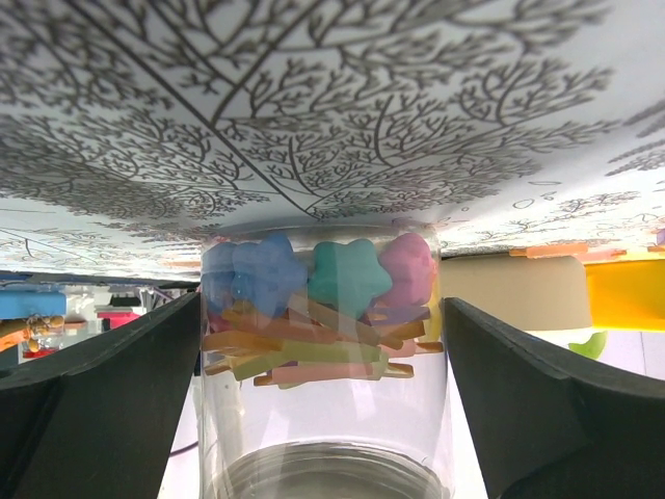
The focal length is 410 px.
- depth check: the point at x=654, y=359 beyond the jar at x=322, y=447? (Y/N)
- Y
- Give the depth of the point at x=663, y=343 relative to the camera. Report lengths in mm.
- 737 mm
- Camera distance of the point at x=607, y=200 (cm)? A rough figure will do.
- 10 cm
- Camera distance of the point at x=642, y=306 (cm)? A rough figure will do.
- 36 cm
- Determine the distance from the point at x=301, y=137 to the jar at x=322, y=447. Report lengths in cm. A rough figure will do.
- 9 cm
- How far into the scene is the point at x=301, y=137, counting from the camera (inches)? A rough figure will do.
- 2 in
